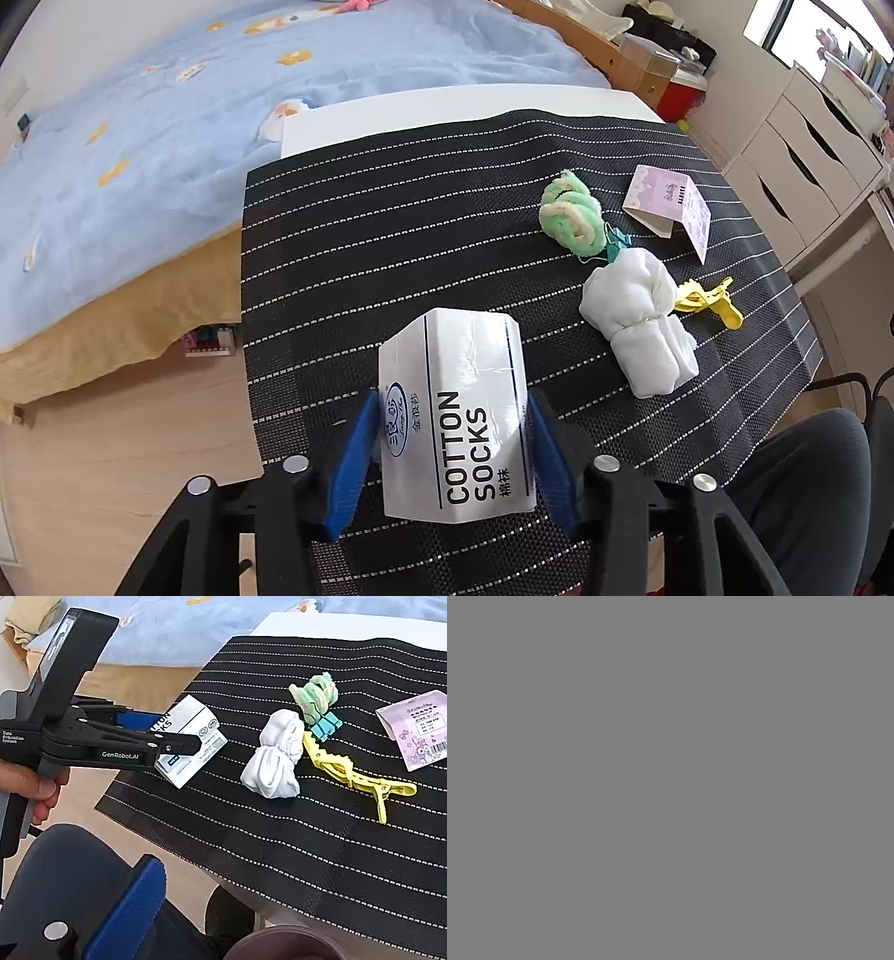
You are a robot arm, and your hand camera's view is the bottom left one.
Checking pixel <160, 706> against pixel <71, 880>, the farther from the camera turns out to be pixel <160, 706>.
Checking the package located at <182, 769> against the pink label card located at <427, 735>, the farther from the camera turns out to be the package.
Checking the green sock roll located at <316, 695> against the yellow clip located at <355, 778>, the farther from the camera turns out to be the green sock roll.
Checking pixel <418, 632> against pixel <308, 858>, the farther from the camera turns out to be pixel <418, 632>.
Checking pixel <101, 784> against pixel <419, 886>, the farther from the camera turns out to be pixel <101, 784>.
